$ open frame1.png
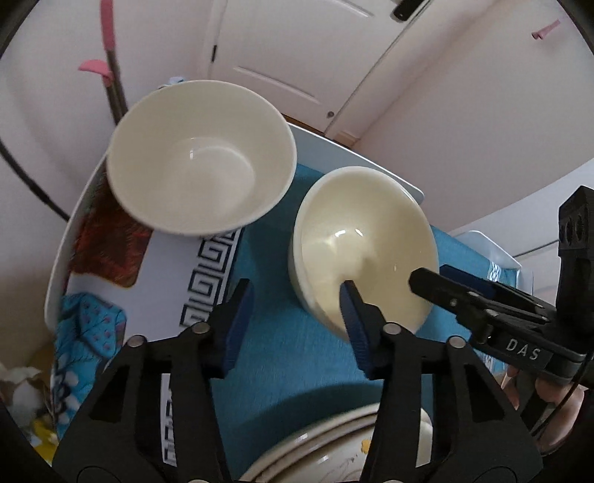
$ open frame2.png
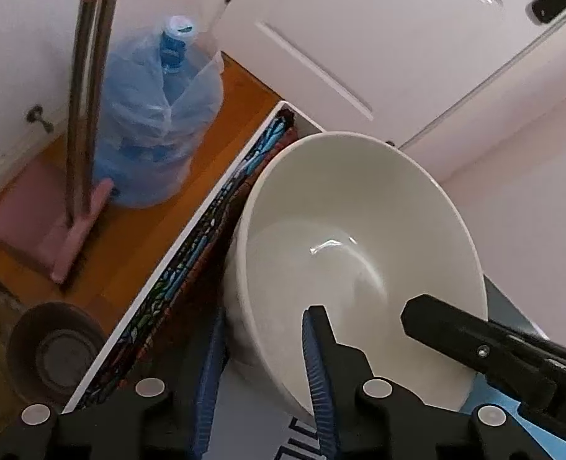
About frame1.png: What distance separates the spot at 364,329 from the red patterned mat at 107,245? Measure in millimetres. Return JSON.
{"value_mm": 178}

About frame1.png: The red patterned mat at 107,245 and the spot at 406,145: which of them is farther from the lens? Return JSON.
{"value": "spot at 406,145"}

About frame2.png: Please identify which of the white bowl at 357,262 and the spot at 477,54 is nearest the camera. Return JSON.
{"value": "white bowl at 357,262"}

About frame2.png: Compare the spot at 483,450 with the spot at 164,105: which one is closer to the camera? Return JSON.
{"value": "spot at 483,450"}

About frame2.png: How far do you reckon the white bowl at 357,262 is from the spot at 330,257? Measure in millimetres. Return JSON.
{"value_mm": 15}

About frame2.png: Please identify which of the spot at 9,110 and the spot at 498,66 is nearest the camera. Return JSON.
{"value": "spot at 9,110"}

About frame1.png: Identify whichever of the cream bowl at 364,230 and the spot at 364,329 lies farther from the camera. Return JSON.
{"value": "cream bowl at 364,230"}

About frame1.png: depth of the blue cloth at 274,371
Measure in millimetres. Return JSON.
{"value_mm": 157}

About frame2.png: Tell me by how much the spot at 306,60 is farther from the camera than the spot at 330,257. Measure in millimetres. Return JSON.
{"value_mm": 893}

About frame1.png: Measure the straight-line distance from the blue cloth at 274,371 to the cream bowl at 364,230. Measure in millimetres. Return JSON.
{"value_mm": 135}

